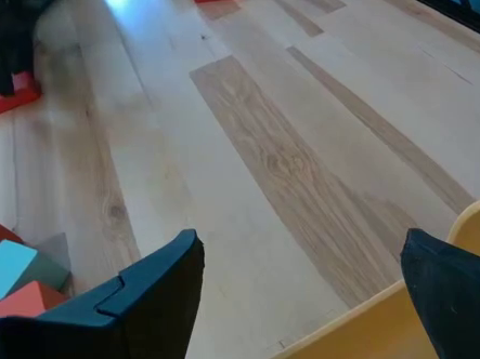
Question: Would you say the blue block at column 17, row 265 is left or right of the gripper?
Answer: left

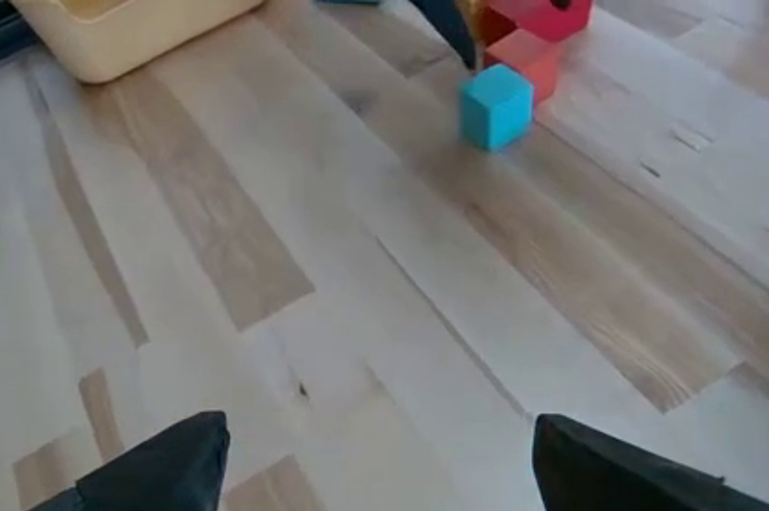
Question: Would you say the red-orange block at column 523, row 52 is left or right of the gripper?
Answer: right

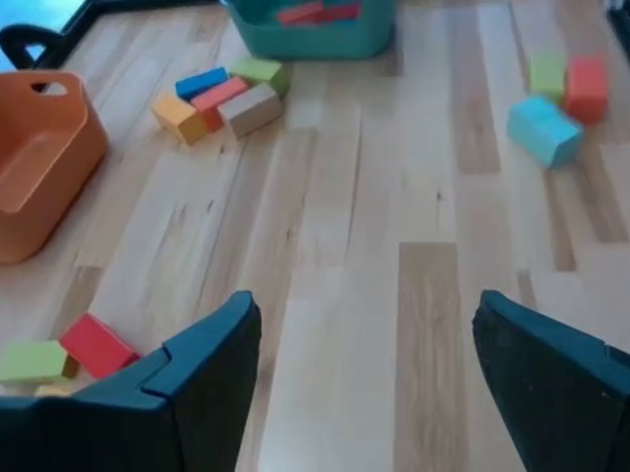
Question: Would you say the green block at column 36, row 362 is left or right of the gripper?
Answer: left

